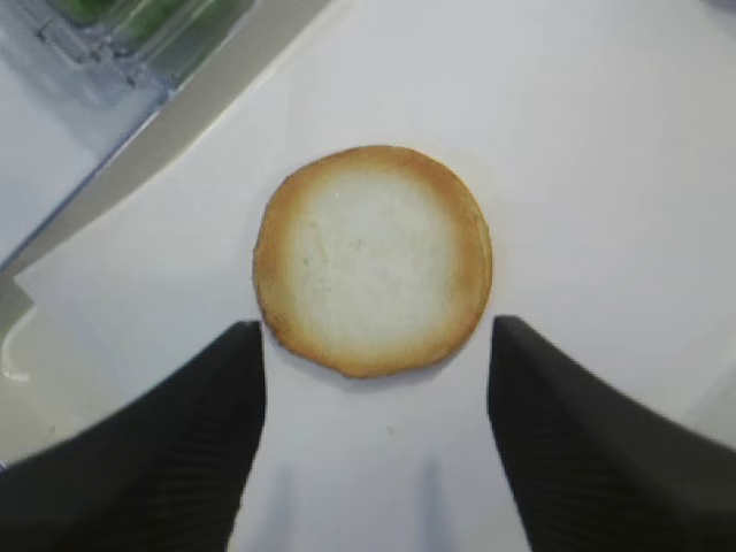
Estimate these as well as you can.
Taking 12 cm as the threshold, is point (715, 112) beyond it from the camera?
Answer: Yes
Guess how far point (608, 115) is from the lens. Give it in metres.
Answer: Approximately 0.231 m.
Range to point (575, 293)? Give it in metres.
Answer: Estimated at 0.229 m.
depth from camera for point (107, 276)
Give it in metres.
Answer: I'd estimate 0.244 m.
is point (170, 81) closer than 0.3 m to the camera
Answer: Yes
